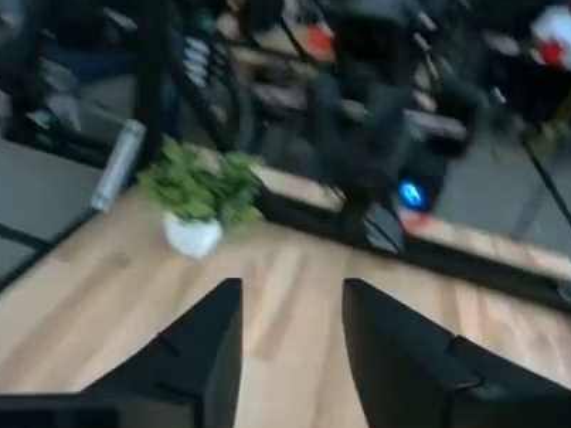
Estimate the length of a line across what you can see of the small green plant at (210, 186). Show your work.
Real size ≈ 15.9 cm
Endpoints: (141, 173), (256, 196)
Apparent size = √((256 − 141)² + (196 − 173)²) = 117 px
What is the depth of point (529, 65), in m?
3.417
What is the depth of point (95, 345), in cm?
48.7
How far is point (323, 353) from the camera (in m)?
0.534
